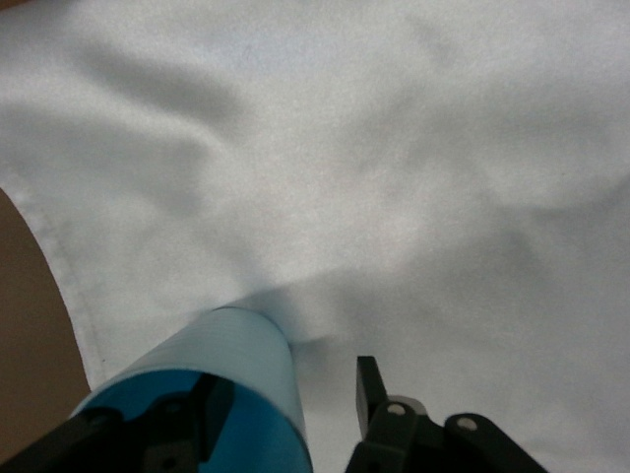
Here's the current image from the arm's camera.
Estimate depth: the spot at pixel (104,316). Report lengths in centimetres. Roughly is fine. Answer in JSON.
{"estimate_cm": 20}
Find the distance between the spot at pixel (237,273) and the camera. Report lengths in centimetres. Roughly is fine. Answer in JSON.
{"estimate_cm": 19}
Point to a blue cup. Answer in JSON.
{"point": [248, 357]}
